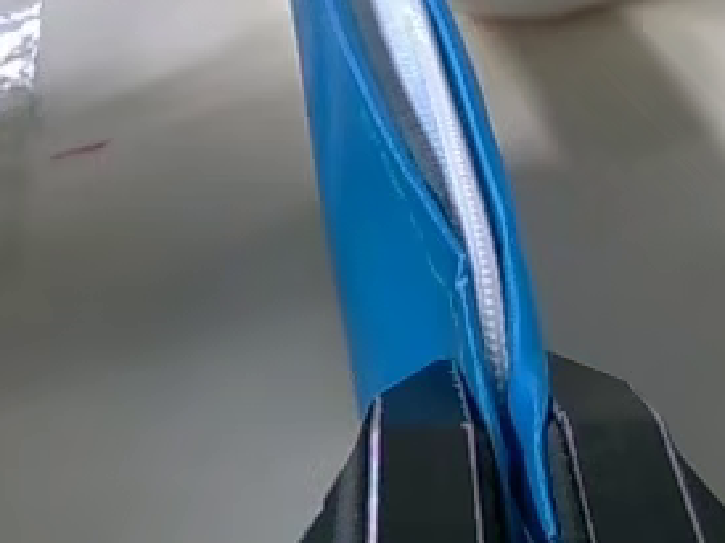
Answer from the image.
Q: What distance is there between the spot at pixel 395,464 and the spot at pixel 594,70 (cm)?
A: 19.4 centimeters
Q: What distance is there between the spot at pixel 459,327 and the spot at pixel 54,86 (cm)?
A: 25.7 centimeters
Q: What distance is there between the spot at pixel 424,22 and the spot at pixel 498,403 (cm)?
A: 5.9 centimeters
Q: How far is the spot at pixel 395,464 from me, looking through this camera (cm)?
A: 7.1 centimeters
